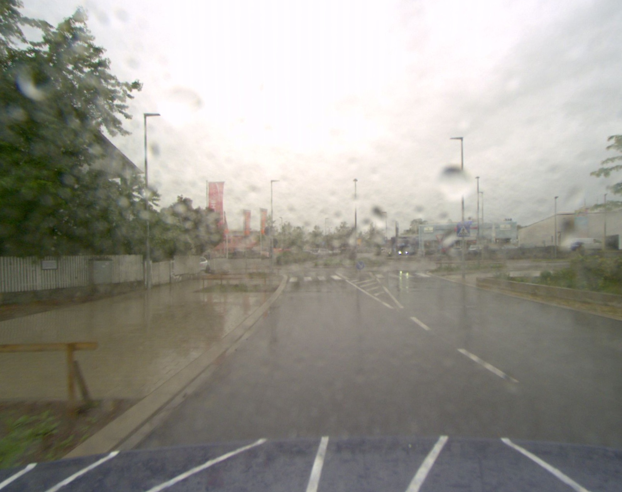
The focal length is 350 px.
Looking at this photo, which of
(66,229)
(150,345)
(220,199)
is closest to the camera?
(150,345)

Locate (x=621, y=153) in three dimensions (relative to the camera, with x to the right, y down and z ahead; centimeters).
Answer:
(1096, -325, 1206)

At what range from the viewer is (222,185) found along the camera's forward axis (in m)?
31.2

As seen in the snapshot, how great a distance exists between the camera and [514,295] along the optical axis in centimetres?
1203

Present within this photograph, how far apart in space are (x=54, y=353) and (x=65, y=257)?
9.16 m

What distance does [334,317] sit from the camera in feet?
30.9

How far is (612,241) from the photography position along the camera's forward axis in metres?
45.7

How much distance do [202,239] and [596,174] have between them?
2204 centimetres

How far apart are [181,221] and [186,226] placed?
6.26 ft

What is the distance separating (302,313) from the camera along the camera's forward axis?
401 inches

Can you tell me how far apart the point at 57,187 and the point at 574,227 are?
235 ft

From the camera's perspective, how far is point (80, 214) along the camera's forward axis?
14.3m

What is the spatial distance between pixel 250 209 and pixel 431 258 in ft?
105

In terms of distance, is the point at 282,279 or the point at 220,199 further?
the point at 220,199

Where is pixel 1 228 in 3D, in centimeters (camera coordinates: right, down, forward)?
(-1103, -61, 1309)

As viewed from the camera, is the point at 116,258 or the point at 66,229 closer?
the point at 66,229

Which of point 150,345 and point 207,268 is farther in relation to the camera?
point 207,268

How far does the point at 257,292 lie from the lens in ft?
53.5

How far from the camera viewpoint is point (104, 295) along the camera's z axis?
1405 centimetres

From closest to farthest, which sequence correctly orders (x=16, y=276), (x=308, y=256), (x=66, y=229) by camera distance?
1. (x=16, y=276)
2. (x=66, y=229)
3. (x=308, y=256)

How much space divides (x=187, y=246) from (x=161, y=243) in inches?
57.3

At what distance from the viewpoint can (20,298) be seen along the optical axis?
1214 centimetres

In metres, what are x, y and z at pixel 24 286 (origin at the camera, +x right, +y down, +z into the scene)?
(-9.71, 1.40, 12.32)
